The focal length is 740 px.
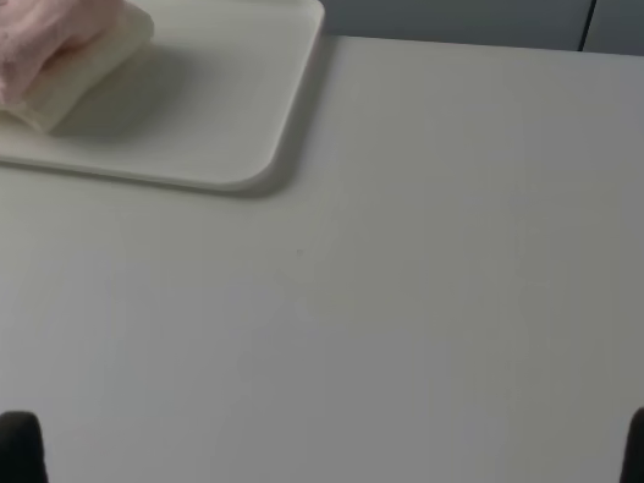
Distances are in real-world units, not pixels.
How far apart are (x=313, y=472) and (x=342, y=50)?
1.248ft

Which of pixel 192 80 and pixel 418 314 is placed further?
pixel 192 80

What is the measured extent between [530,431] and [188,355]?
197 millimetres

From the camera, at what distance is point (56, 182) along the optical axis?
1.737 feet

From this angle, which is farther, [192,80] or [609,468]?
[192,80]

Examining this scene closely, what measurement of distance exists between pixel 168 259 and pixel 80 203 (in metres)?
0.084

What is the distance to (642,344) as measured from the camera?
448mm

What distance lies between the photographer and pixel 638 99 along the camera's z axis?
0.598 metres

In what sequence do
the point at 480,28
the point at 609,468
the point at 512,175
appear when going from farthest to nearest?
the point at 480,28 > the point at 512,175 > the point at 609,468

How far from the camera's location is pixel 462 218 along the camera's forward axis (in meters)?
0.512

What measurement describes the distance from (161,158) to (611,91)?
0.359 m

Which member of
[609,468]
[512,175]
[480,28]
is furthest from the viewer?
[480,28]

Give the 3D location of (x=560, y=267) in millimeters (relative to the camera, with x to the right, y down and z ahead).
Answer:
(153, 17, 485)

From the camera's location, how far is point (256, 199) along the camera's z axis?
52.1cm

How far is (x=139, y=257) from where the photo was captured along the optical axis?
483mm

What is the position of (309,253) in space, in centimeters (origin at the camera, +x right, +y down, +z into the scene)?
(-0.8, 0.8, 48.8)

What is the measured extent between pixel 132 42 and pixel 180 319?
27.7 centimetres

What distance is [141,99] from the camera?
0.603m

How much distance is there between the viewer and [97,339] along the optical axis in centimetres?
44.2

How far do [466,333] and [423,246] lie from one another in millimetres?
71

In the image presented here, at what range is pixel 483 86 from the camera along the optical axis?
1.992 ft

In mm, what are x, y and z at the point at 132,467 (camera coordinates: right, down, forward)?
(-99, 118, 390)
